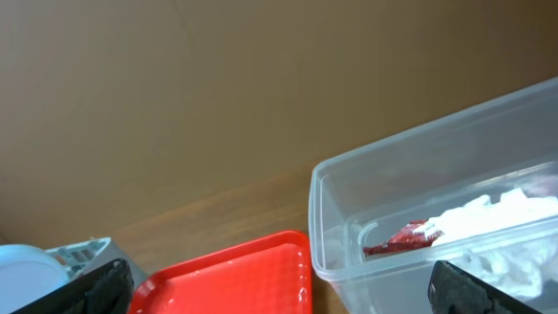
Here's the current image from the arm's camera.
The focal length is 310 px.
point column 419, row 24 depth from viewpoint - 51.2 cm
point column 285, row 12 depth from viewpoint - 53.1 cm
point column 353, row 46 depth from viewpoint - 54.1 cm
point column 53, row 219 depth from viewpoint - 82.6 cm
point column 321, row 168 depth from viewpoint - 37.3 cm
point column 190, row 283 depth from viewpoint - 45.9 cm
